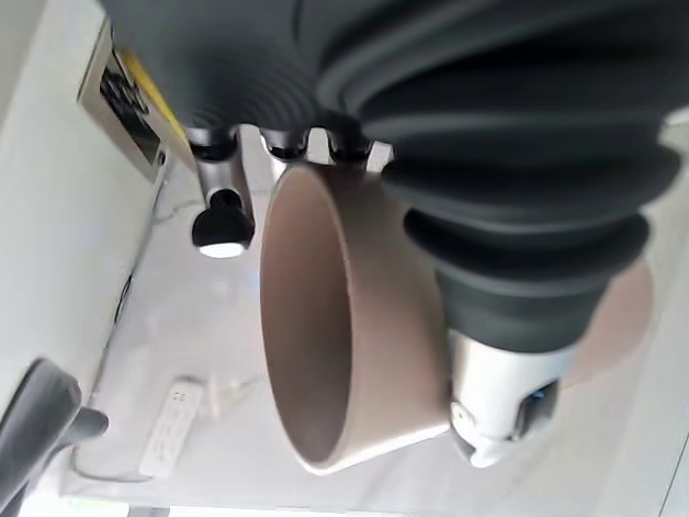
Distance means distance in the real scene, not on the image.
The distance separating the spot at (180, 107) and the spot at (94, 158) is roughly 36 cm.
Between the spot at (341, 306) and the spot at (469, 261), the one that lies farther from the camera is the spot at (341, 306).
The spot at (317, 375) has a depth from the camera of 15 cm.
